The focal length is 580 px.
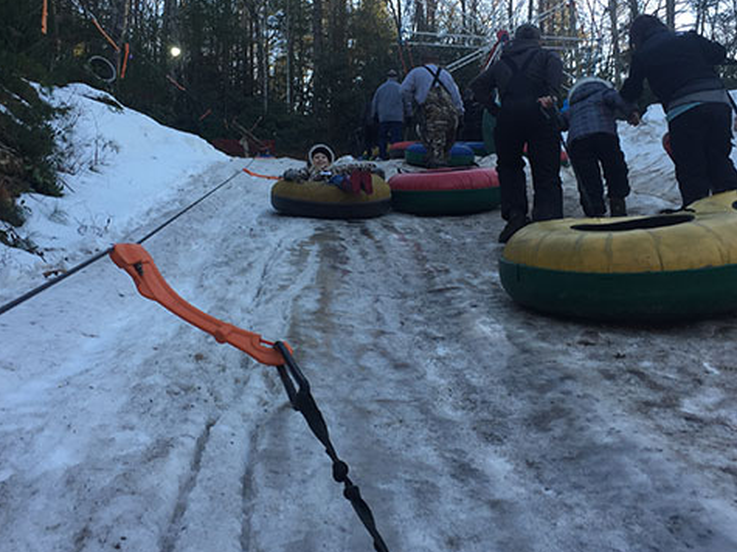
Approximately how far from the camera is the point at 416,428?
6.39 feet

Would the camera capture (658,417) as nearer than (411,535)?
No

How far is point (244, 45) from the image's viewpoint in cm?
1805

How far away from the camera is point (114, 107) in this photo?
335 inches

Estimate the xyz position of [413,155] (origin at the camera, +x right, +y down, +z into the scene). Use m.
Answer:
(0.72, -1.92, 9.07)

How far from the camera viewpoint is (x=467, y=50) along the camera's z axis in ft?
49.9

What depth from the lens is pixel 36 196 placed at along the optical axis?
457cm

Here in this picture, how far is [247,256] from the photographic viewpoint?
14.2 feet

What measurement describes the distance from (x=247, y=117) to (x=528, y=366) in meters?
16.2

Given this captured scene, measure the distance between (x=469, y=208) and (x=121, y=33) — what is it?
29.8 feet

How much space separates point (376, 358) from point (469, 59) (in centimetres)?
1135

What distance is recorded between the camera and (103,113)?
25.6ft

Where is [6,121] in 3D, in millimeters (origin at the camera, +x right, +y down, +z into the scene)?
(-3097, -1330, 4898)

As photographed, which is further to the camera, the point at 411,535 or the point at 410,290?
the point at 410,290

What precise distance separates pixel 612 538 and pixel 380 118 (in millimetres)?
9903

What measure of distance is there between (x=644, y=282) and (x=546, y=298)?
457 millimetres

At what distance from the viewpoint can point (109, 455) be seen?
170 cm

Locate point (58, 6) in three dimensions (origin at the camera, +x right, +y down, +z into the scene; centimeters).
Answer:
(-557, -484, 1007)

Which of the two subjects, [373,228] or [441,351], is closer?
[441,351]

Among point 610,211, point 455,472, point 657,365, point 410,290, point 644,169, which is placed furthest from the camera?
point 644,169

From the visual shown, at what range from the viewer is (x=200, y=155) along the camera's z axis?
950 centimetres

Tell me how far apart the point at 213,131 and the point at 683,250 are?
1512 cm

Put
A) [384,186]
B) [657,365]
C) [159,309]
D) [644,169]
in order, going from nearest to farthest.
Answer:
[657,365] → [159,309] → [384,186] → [644,169]
